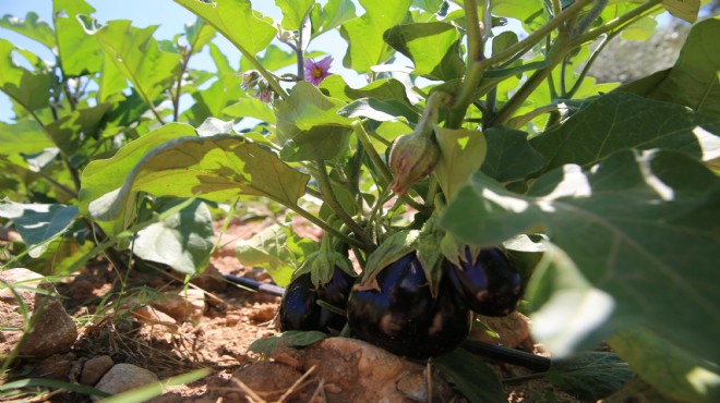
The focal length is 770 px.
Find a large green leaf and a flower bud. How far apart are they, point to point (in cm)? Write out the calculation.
Large green leaf: pixel (612, 246), depth ~ 38.2 cm
Flower bud: pixel (411, 160), depth ~ 52.0 cm
Gap across the image ~ 10.3 cm
Depth gap = 52.0 - 38.2 = 13.8 cm
Distance = sqrt(gap across the image**2 + depth gap**2) = sqrt(10.3**2 + 13.8**2) = 17.2 cm
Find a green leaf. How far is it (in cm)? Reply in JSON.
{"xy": [204, 173], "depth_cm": 61.5}
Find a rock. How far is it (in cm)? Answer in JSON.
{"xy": [503, 329], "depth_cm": 73.2}
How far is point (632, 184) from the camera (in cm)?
42.4
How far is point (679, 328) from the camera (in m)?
0.346
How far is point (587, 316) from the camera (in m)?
0.350
